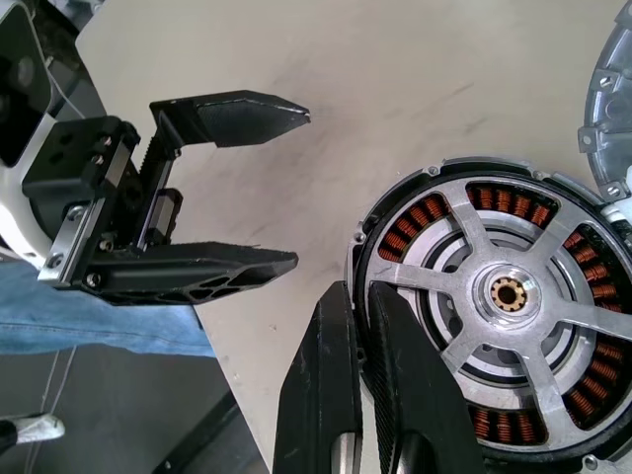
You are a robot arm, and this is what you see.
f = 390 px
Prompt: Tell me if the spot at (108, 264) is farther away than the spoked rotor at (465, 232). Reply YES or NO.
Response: YES

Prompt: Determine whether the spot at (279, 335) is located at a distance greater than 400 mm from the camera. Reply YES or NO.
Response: NO

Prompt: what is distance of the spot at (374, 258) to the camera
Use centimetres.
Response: The camera is 10.3 cm from the spot at (374, 258).

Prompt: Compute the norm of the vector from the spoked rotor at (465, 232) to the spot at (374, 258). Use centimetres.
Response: Close to 2.4 cm.

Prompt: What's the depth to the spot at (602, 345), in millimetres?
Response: It's 93 mm away.

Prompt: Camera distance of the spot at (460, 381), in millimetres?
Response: Its depth is about 93 mm.

